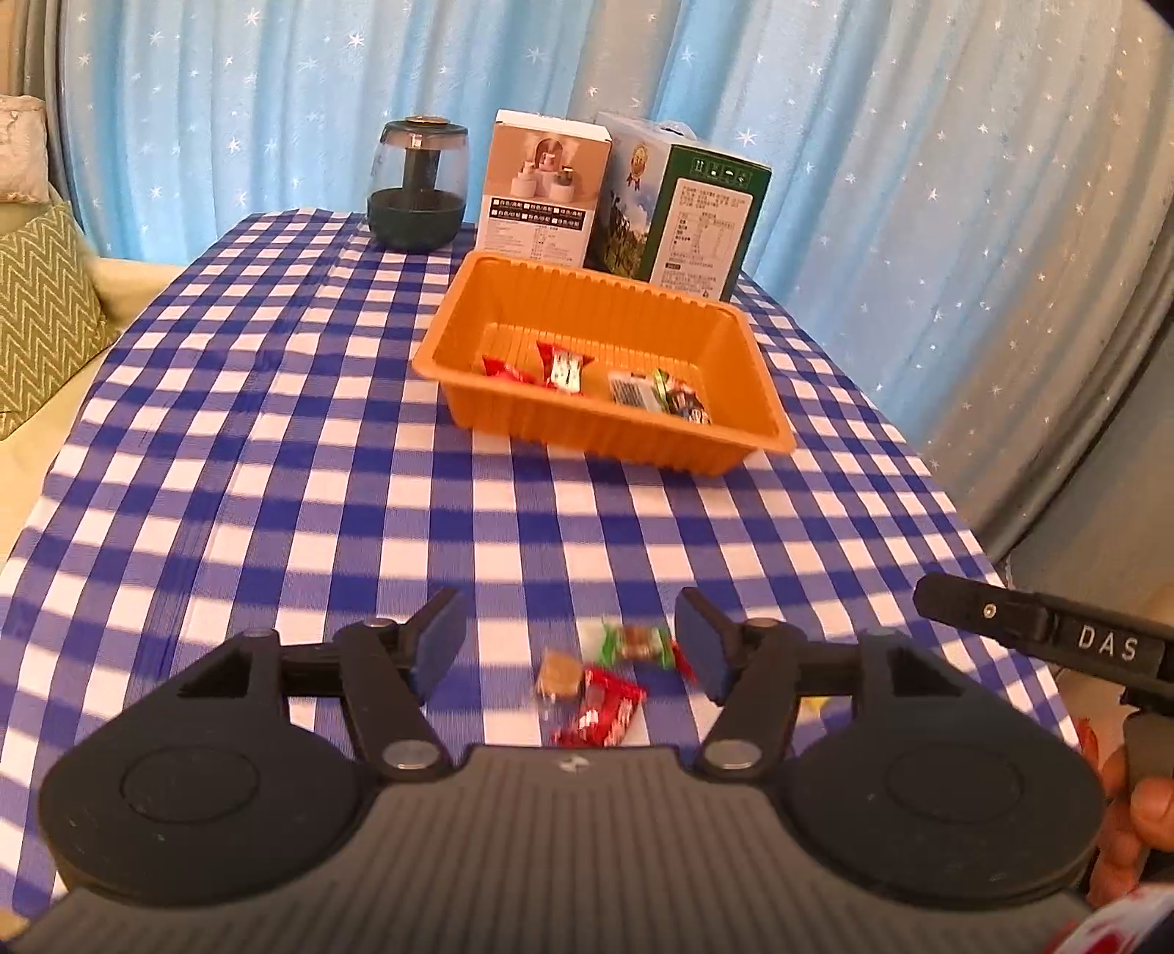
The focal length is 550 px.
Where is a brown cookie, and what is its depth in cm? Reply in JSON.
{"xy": [558, 674], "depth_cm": 26.4}
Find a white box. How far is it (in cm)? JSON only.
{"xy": [547, 184], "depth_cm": 56.3}
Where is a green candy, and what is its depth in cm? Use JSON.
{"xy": [637, 643], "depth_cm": 28.4}
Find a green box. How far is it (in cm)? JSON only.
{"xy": [690, 213], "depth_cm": 53.0}
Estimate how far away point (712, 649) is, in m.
0.102
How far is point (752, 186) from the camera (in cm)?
51.6
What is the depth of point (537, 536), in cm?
34.4
